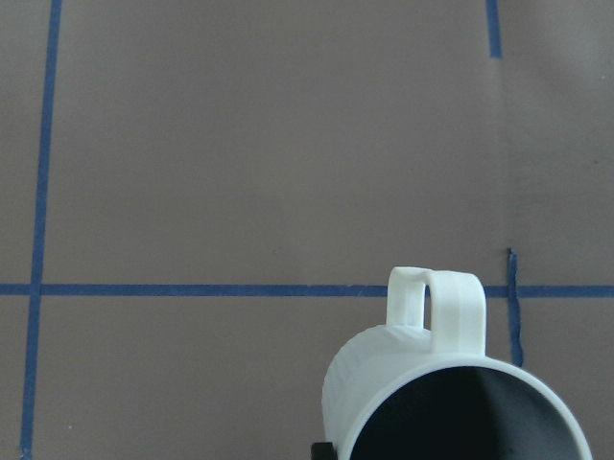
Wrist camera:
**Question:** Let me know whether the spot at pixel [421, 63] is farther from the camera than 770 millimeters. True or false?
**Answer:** False

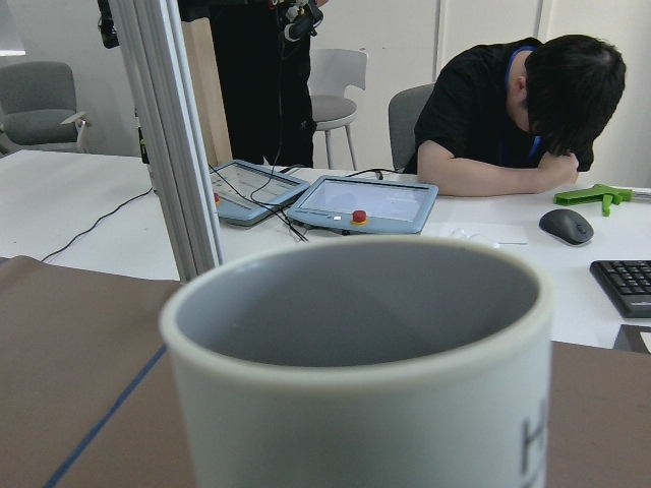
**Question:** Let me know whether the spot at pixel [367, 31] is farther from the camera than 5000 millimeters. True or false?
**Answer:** False

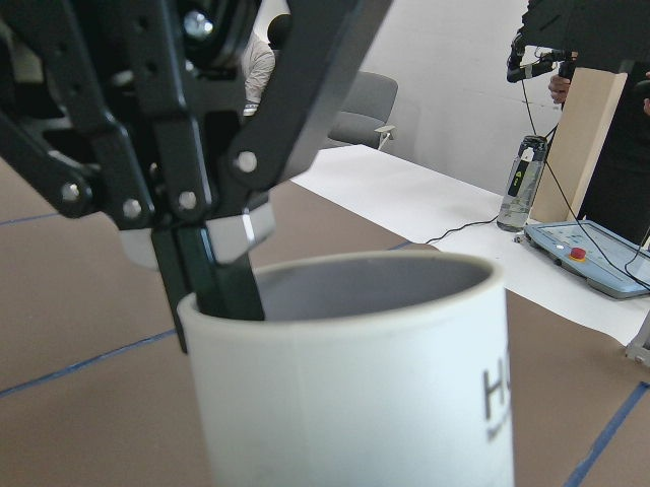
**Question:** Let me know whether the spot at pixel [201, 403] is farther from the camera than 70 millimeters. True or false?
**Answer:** True

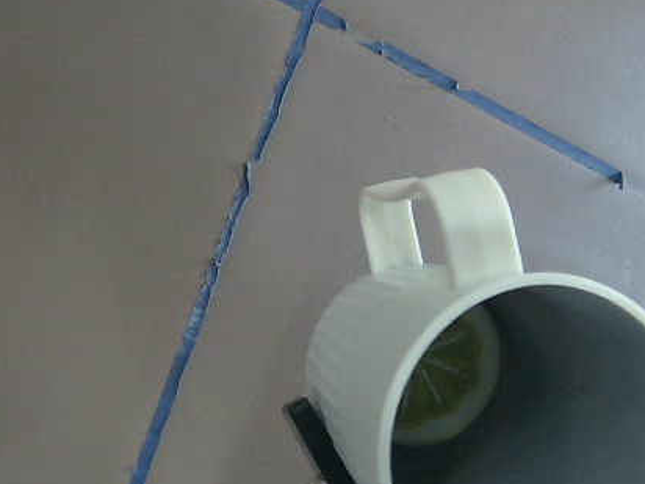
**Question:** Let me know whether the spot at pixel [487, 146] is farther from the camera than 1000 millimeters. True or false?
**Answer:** False

